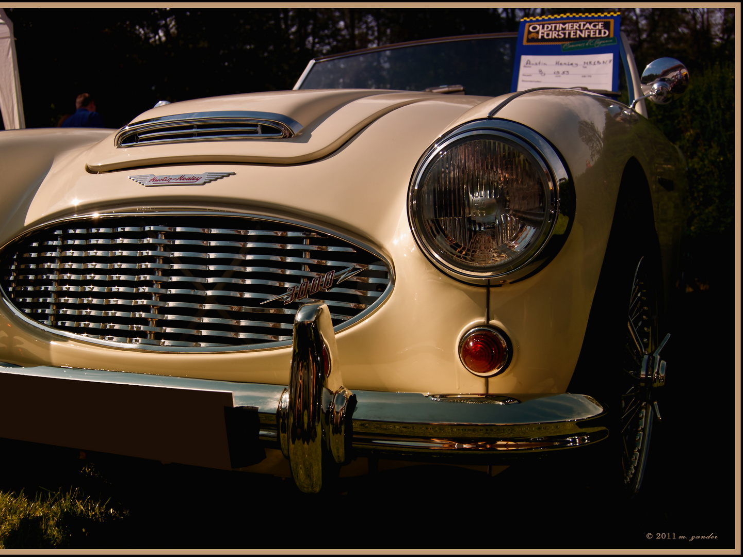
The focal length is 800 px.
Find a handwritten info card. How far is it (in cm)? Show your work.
Pixel: (566, 71)
Edges: (518, 72), (613, 71)
Apparent span = sqrt((613 - 518)^2 + (72 - 71)^2) = 95 px
Real span ≈ 24.0 cm
Depth = focal length * real span / apparent span = 800 * 24.0 / 95 = 202.1 cm
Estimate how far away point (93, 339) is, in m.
1.279
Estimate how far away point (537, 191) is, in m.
1.057
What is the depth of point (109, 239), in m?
1.312
